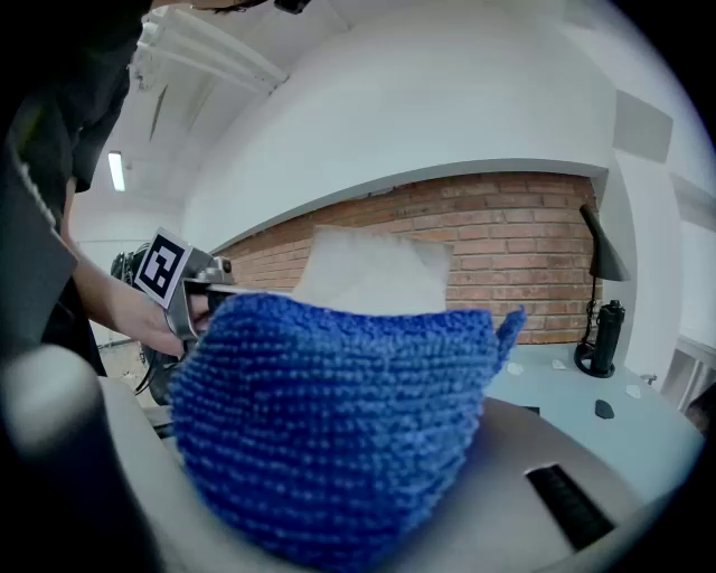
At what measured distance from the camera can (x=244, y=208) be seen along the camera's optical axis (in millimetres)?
980

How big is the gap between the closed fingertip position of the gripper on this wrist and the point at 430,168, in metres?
0.65

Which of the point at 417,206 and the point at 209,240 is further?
the point at 209,240

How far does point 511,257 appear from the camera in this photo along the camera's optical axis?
1.659ft

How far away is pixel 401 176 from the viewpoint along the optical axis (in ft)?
1.79

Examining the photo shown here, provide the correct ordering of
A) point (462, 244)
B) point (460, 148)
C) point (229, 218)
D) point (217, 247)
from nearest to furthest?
point (460, 148) < point (462, 244) < point (229, 218) < point (217, 247)

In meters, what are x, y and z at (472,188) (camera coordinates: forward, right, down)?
(0.533, 0.445, -0.379)

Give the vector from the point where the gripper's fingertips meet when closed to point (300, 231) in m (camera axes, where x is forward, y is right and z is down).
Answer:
(0.844, -0.340, -0.377)

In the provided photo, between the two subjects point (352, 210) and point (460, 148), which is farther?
point (352, 210)

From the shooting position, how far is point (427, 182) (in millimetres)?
607

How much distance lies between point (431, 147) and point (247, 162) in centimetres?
119.0

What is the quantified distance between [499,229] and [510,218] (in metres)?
0.07

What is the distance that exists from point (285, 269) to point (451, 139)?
1085 mm

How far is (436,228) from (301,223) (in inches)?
29.08

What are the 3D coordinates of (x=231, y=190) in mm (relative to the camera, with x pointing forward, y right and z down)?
(1049, -1013, -753)

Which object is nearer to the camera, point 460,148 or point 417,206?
point 460,148

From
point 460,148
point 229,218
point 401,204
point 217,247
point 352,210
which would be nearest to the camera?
point 460,148

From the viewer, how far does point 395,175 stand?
542 millimetres

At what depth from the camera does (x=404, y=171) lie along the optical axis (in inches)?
20.52

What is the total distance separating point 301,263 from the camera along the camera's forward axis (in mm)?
979

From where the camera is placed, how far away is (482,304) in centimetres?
57.7

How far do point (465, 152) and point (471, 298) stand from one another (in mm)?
530

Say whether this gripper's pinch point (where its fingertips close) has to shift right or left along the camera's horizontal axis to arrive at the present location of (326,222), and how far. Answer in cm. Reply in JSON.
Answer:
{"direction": "left", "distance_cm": 16.7}

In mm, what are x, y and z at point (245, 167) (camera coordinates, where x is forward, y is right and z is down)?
(924, -805, -843)

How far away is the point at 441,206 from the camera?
0.60 meters

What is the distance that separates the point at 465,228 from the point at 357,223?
1.561ft
